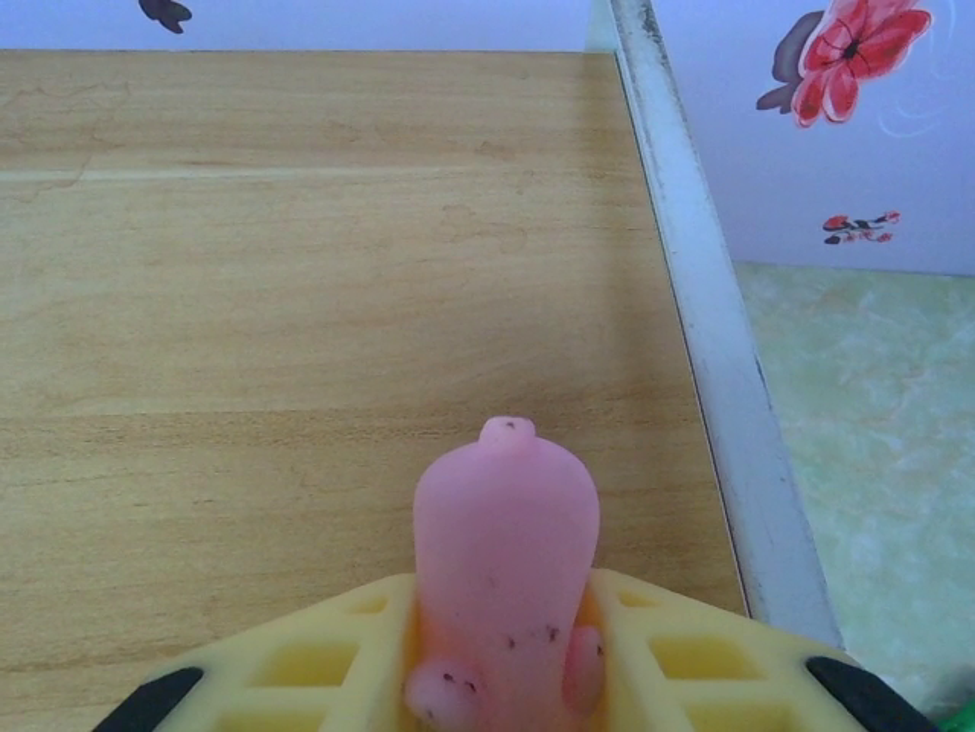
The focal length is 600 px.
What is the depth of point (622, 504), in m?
0.118
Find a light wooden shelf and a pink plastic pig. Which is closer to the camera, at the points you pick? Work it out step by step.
Light wooden shelf: at (274, 305), depth ~ 13.7 cm
Pink plastic pig: at (503, 534), depth ~ 7.8 cm
Depths: 7.8 < 13.7
Answer: pink plastic pig
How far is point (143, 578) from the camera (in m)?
0.107
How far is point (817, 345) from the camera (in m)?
0.538
